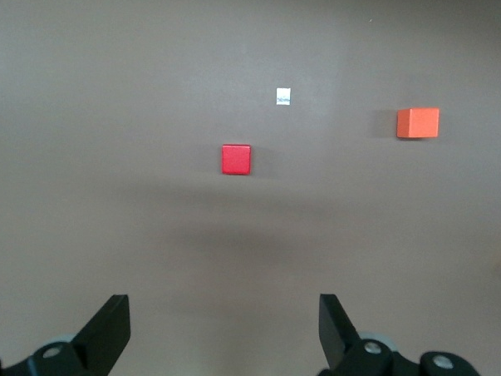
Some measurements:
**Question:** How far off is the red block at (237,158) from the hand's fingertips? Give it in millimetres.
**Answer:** 408 mm

